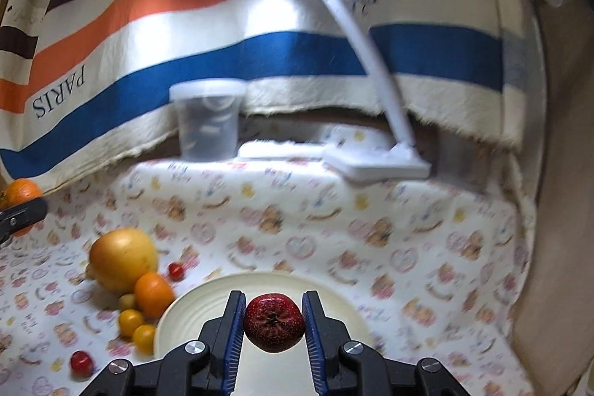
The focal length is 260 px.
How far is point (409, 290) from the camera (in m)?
0.29
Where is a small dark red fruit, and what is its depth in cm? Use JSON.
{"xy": [273, 322], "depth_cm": 10.0}
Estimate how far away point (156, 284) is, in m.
0.25
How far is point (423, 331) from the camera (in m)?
0.27
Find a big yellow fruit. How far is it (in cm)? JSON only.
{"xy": [123, 259], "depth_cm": 24.8}
